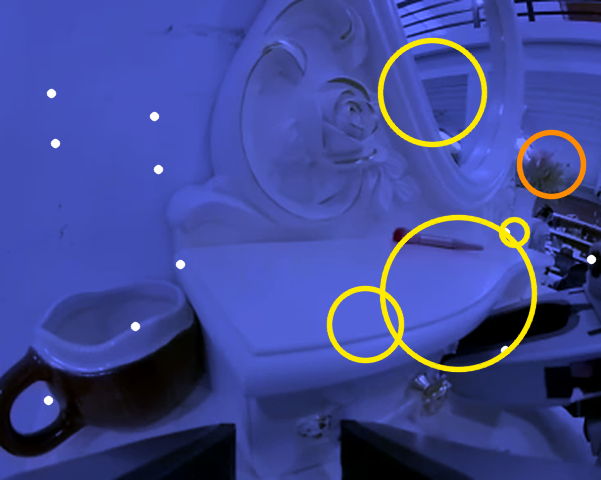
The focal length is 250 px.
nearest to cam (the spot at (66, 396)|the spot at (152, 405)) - The spot at (66, 396).
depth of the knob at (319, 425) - 0.09 metres.
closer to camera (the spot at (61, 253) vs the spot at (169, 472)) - The spot at (169, 472).
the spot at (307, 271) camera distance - 0.13 metres.
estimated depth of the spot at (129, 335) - 0.09 metres.
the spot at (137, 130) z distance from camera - 0.15 metres.
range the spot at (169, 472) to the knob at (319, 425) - 0.07 metres.
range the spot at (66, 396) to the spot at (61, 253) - 0.10 metres.
